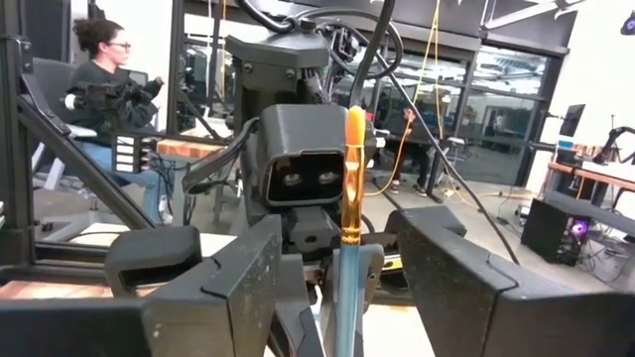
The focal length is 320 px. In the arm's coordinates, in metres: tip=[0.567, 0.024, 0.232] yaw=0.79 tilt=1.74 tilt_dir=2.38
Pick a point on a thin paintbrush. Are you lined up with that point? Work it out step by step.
Thin paintbrush: at (355, 118)
Spot straight below the gripper: (344, 252)
Gap right in the picture ≈ -0.002 m
Gap up in the picture ≈ 0.005 m
Picture right, in the arm's axes = (cos(yaw), sin(yaw)) = (cos(0.79), sin(0.79)) = (0.704, 0.710)
Picture up, in the arm's axes = (-sin(yaw), cos(yaw)) = (-0.710, 0.704)
Move = gap right · picture right + gap up · picture up = -0.002 · (0.704, 0.710) + 0.005 · (-0.710, 0.704) = (-0.005, 0.002) m
Goal = tip + move = (0.567, 0.024) + (-0.005, 0.002) = (0.562, 0.026) m
Length of the move = √((-0.005)² + 0.002²) = 0.005 m
Lined up (within 0.02 m)? 0.005 < 0.02, so yes
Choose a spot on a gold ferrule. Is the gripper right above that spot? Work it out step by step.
Gold ferrule: at (353, 154)
Spot straight below the gripper: (344, 252)
Gap right in the picture ≈ -0.001 m
Gap up in the picture ≈ 0.003 m
Picture right, in the arm's axes = (cos(yaw), sin(yaw)) = (cos(0.79), sin(0.79)) = (0.704, 0.710)
Picture up, in the arm's axes = (-sin(yaw), cos(yaw)) = (-0.710, 0.704)
Move = gap right · picture right + gap up · picture up = -0.001 · (0.704, 0.710) + 0.003 · (-0.710, 0.704) = (-0.003, 0.001) m
Goal = tip + move = (0.567, 0.024) + (-0.003, 0.001) = (0.564, 0.025) m
Length of the move = √((-0.003)² + 0.001²) = 0.003 m
Lined up (within 0.02 m)? 0.003 < 0.02, so yes
